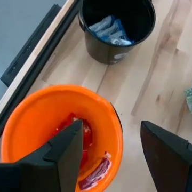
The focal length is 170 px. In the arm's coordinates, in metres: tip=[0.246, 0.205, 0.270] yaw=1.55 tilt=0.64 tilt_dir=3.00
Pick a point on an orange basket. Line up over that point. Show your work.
Orange basket: pixel (31, 123)
Where the gripper would land: (91, 141)
Error right in the picture ≈ -0.101 m
Error up in the picture ≈ 0.026 m
Picture right, in the arm's axes = (cos(yaw), sin(yaw)) = (cos(1.55), sin(1.55)) = (0.021, 1.000)
Picture up, in the arm's axes = (-sin(yaw), cos(yaw)) = (-1.000, 0.021)
Move = error right × picture right + error up × picture up = -0.101 × (0.021, 1.000) + 0.026 × (-1.000, 0.021) = (-0.028, -0.100) m
New position = tip + move = (0.246, 0.205) + (-0.028, -0.100) = (0.218, 0.105) m
Length of the move = √((-0.028)² + (-0.100)²) = 0.104 m
Lined up to begin with (within 0.02 m)? 0.104 ≥ 0.02, so no
